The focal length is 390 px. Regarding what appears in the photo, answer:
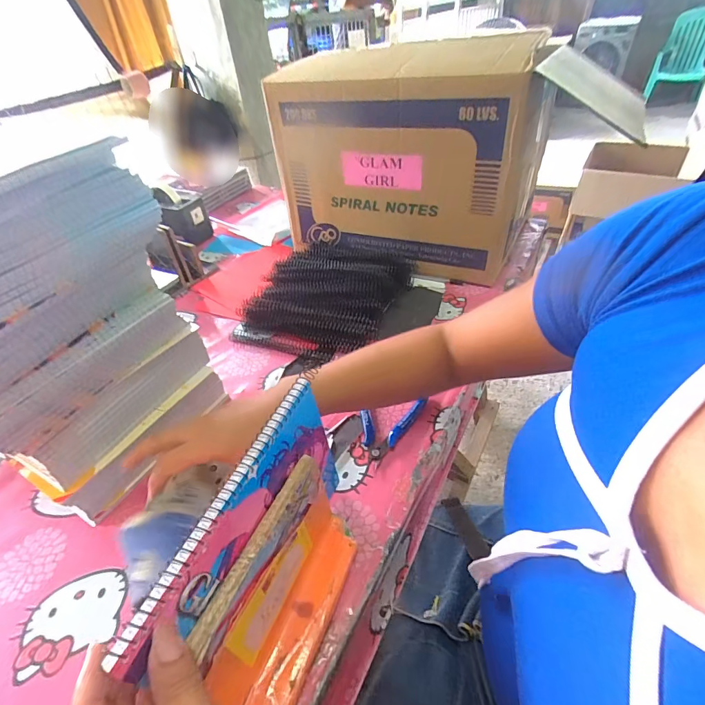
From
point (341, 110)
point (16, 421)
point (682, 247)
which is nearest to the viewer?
point (682, 247)

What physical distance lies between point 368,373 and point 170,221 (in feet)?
2.230

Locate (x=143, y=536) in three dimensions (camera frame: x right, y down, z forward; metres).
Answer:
(-0.170, 0.150, 0.319)

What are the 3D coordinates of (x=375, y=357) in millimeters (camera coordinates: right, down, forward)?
(24, 5, 400)

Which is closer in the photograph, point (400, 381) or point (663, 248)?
point (663, 248)

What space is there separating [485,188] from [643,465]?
491 mm

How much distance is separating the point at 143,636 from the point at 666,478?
257 mm

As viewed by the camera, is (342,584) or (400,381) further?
(400,381)

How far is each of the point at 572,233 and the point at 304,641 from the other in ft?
5.215

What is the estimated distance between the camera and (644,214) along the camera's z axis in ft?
0.708

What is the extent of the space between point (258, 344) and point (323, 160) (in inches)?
13.20

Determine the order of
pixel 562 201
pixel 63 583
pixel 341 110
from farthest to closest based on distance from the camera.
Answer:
1. pixel 562 201
2. pixel 341 110
3. pixel 63 583

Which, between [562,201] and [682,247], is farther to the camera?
[562,201]

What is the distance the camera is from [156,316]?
15.75 inches

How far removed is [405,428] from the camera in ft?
1.469

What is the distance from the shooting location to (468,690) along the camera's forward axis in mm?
376

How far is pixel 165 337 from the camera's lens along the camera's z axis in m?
0.423

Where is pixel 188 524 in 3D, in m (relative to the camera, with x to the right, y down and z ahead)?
(-0.137, 0.144, 0.327)

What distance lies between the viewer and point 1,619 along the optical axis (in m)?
0.344

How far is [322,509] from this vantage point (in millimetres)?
368

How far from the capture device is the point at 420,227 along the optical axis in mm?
649

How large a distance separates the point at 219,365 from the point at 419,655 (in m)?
0.430

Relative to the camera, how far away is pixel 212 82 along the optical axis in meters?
1.907
